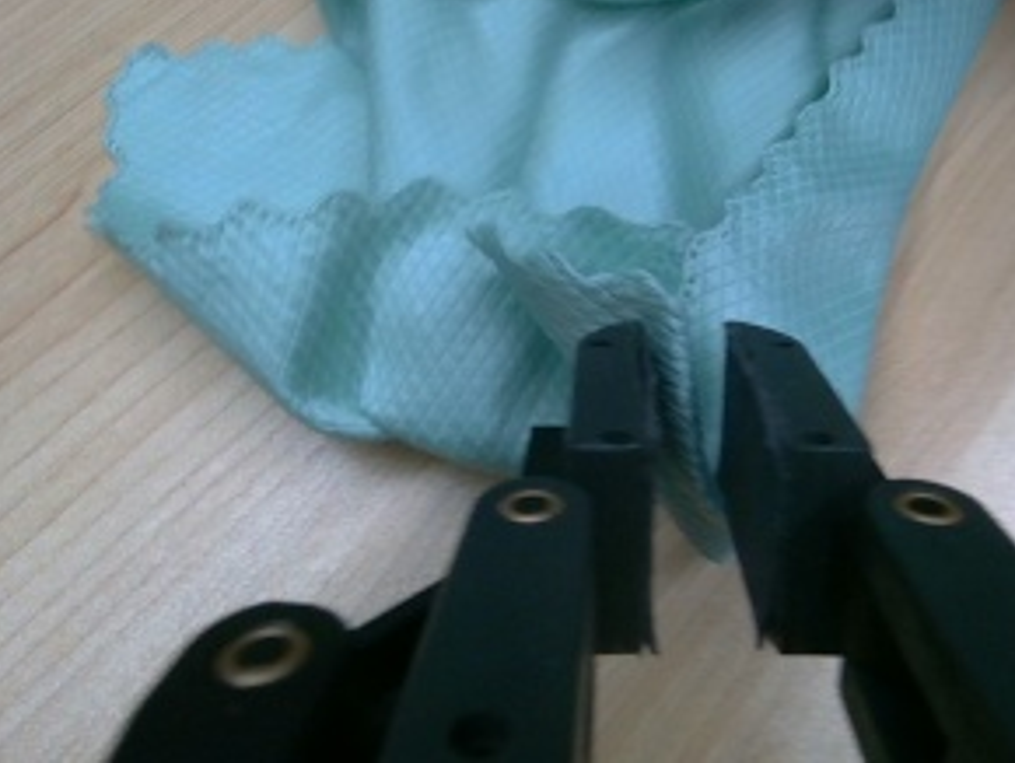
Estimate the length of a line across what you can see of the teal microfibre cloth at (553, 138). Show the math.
Physical size ≈ 15.0 cm
Opposite edges: (254, 42), (891, 247)
Size in pixels = √((891 - 254)² + (247 - 42)²) = 669 px
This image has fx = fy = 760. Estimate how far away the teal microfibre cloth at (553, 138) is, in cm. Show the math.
Distance from the camera = focal length × physical size / size in pixels = 760 × 15.0 / 669 = 17.0 cm
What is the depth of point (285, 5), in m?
0.18
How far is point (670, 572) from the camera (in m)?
0.13
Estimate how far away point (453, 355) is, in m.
0.12
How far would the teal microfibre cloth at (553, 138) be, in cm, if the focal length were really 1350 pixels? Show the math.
Distance from the camera = focal length × physical size / size in pixels = 1350 × 15.0 / 669 = 30.3 cm
